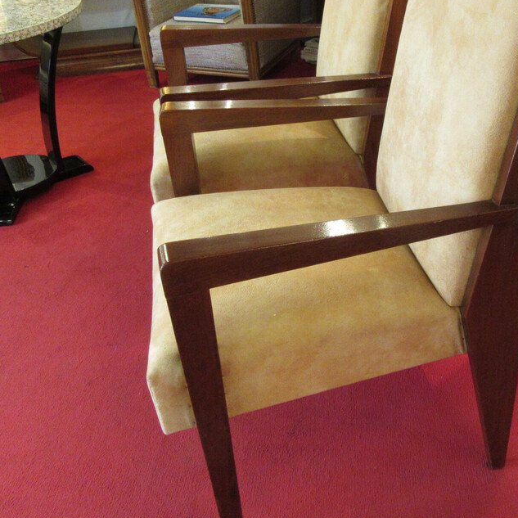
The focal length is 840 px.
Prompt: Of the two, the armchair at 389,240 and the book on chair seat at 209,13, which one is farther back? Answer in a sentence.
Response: Of the armchair at 389,240 and the book on chair seat at 209,13, the camera is farther from the book on chair seat.

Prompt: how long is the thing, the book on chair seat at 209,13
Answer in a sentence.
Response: The real-world length of the book on chair seat at 209,13 comes to approximately 0.24 meters.

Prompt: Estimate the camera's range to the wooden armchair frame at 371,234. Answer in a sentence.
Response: The camera sees the wooden armchair frame at 371,234 at a depth of 1.20 meters.

